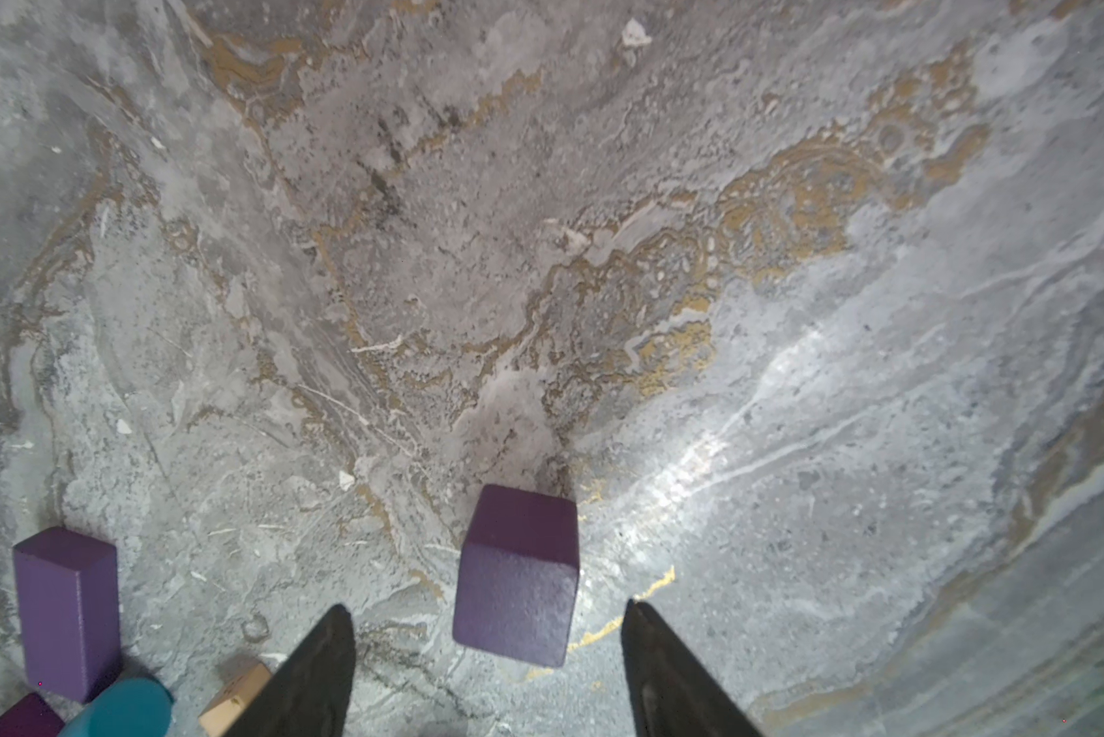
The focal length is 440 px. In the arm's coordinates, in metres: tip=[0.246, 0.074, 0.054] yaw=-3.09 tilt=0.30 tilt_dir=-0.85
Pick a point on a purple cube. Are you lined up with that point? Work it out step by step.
Purple cube: at (515, 570)
Where the gripper would land: (507, 584)
Error right in the picture ≈ 0.001 m
Error up in the picture ≈ 0.004 m
Picture right, in the arm's axes = (cos(yaw), sin(yaw)) = (cos(-3.09), sin(-3.09)) = (-0.999, -0.052)
Picture up, in the arm's axes = (-sin(yaw), cos(yaw)) = (0.052, -0.999)
Move = error right × picture right + error up × picture up = 0.001 × (-0.999, -0.052) + 0.004 × (0.052, -0.999) = (-0.001, -0.004) m
Target = tip + move = (0.246, 0.074) + (-0.001, -0.004) = (0.245, 0.070) m
Length of the move = √((-0.001)² + (-0.004)²) = 0.004 m
Lined up (within 0.02 m)? 0.004 < 0.02, so yes
